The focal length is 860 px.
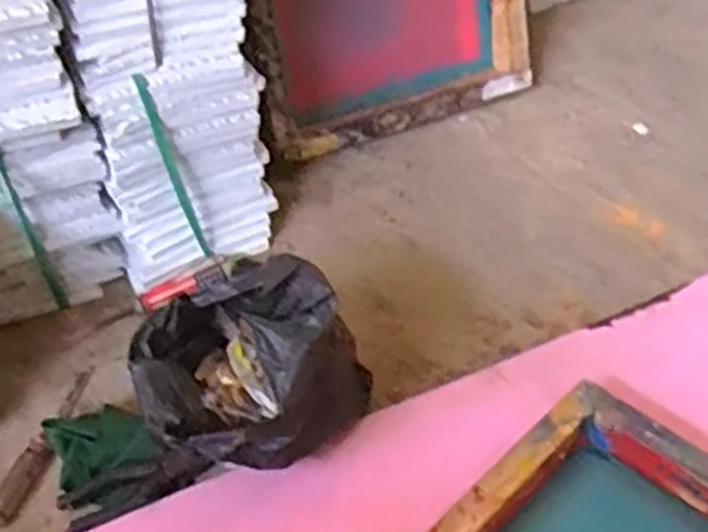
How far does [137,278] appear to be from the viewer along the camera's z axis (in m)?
0.892

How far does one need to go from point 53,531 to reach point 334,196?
459 mm

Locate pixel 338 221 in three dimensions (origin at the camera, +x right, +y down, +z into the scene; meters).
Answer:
(-0.018, -0.050, 0.960)

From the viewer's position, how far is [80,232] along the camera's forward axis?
2.775 feet

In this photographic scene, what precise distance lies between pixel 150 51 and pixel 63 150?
120 mm

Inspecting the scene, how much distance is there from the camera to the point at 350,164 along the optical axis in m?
1.014

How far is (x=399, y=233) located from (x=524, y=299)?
0.544 ft

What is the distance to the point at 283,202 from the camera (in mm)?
975

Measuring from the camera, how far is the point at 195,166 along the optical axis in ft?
2.809

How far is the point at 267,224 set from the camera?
936mm

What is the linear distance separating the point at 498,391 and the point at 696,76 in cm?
54.4

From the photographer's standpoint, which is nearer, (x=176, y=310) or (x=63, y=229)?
(x=176, y=310)

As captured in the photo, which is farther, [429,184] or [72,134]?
[429,184]

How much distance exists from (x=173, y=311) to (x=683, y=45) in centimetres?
81.3

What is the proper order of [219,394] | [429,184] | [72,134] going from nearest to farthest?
[219,394]
[72,134]
[429,184]

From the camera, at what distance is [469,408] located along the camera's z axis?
75.1cm

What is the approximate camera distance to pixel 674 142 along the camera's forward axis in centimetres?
101.0

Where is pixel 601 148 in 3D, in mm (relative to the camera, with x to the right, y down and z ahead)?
(297, -141, 1031)

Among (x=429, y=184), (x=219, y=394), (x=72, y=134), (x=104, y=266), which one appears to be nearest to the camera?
(x=219, y=394)

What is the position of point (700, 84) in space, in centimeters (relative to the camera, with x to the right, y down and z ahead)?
(42.5, -22.3, 105.2)

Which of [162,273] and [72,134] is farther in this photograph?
[162,273]

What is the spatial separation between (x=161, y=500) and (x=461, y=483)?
0.819ft

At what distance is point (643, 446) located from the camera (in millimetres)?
706
